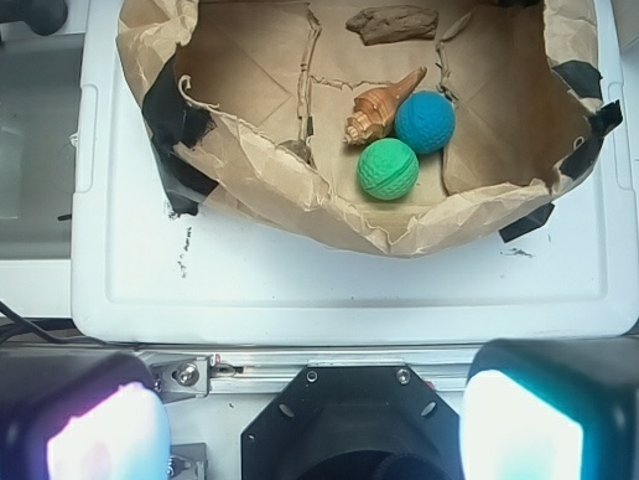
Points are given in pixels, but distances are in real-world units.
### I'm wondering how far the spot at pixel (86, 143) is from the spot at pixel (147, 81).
Somewhere around 147 millimeters.

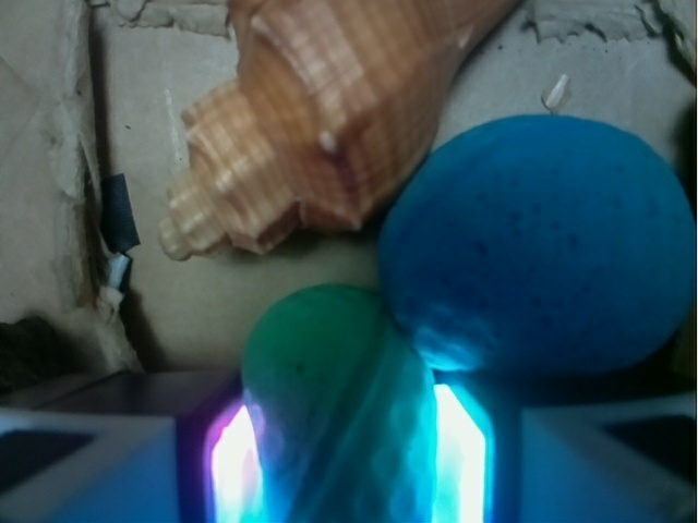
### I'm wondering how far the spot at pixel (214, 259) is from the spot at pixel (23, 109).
Somewhere around 47 millimeters.

